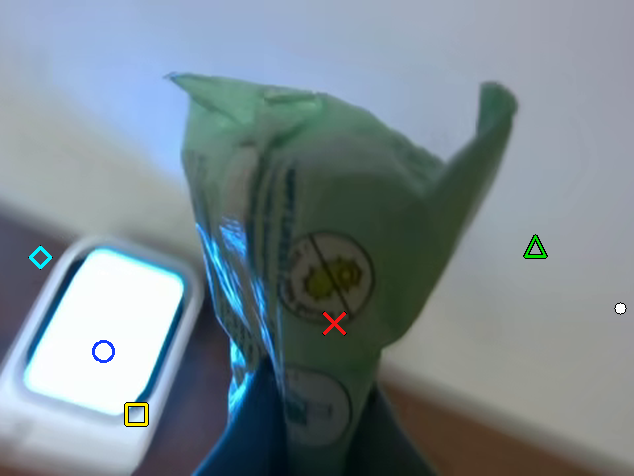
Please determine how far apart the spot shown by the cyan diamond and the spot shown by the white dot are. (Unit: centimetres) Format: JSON {"answer_cm": 42.6}
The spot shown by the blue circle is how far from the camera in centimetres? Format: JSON {"answer_cm": 24.2}
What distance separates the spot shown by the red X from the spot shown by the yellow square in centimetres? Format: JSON {"answer_cm": 21.9}
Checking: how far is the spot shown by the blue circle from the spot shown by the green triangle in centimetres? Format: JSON {"answer_cm": 26.6}
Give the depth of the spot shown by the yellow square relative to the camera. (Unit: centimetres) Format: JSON {"answer_cm": 23.8}
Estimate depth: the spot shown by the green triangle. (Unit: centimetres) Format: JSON {"answer_cm": 26.9}
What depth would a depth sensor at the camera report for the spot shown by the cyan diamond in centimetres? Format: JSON {"answer_cm": 33.2}
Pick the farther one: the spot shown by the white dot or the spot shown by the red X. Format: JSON {"answer": "spot shown by the white dot"}
